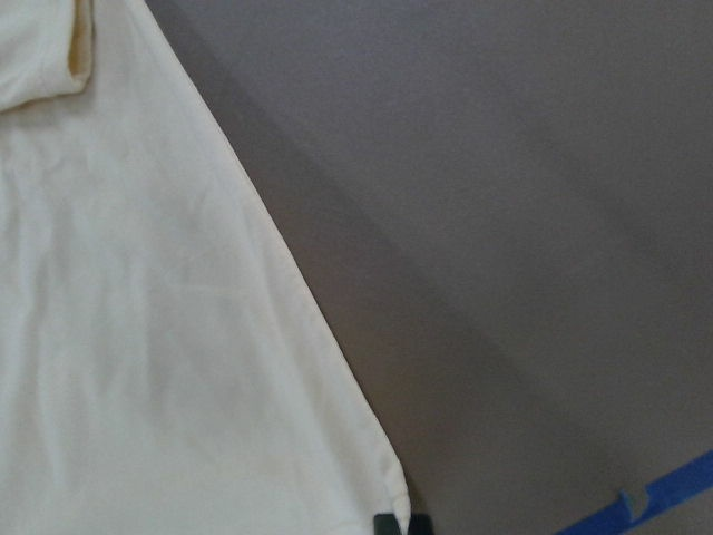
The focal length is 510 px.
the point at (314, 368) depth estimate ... 20 centimetres
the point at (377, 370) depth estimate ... 20 centimetres
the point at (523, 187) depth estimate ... 19 centimetres
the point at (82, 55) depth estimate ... 23 centimetres
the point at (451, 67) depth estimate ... 20 centimetres
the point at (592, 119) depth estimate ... 19 centimetres
